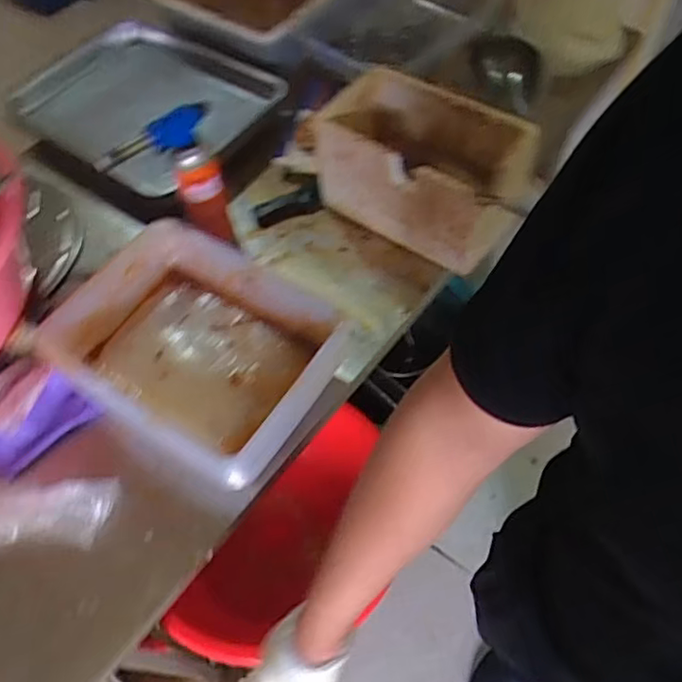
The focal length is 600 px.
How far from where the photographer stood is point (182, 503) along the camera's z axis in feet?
2.479

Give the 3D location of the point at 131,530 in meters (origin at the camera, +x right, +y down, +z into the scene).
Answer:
(-0.257, 0.233, 0.739)

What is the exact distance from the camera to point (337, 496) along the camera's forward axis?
141.4 cm

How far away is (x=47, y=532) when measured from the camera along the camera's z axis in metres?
0.734

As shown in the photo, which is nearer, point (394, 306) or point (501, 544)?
point (501, 544)

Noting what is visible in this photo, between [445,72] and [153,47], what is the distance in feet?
2.293

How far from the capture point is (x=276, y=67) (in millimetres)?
1235

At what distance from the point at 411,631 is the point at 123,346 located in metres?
1.013

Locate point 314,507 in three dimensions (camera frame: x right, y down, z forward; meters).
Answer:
(-0.062, 0.385, 1.388)

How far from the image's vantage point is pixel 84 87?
1200mm

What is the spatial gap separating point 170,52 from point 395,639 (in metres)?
1.438

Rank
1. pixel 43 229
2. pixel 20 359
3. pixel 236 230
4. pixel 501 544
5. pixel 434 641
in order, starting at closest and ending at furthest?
pixel 501 544, pixel 20 359, pixel 236 230, pixel 43 229, pixel 434 641

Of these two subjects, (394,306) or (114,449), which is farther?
(394,306)

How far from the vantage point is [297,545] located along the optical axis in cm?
136.4

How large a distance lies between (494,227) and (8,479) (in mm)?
735

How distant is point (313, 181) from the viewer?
1070 mm

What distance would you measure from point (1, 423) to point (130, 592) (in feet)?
0.951

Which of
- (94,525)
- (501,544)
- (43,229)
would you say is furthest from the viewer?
(43,229)

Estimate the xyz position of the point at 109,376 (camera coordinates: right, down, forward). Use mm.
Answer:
(-301, 46, 780)

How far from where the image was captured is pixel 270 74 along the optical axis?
1221mm

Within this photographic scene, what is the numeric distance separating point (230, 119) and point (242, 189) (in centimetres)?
19.6

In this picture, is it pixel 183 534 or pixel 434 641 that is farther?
pixel 434 641

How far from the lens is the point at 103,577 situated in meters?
0.712
